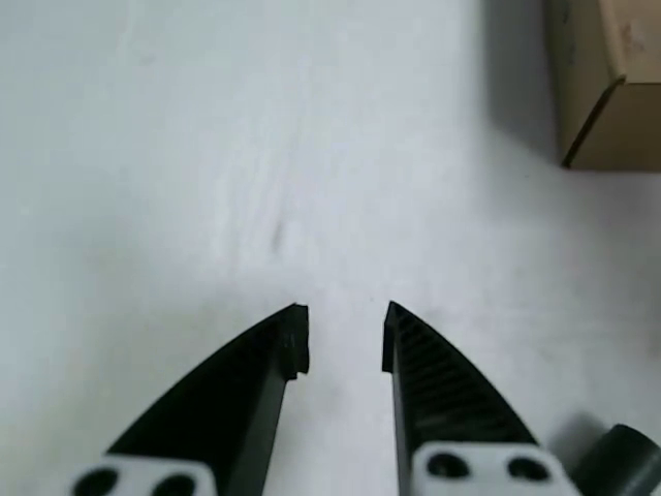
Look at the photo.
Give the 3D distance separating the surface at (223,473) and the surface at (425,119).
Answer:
0.18 m.
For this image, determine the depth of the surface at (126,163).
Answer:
0.22 m.
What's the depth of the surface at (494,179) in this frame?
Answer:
0.20 m.
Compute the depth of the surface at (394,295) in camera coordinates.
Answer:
0.18 m.
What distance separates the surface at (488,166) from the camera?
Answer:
0.20 m.
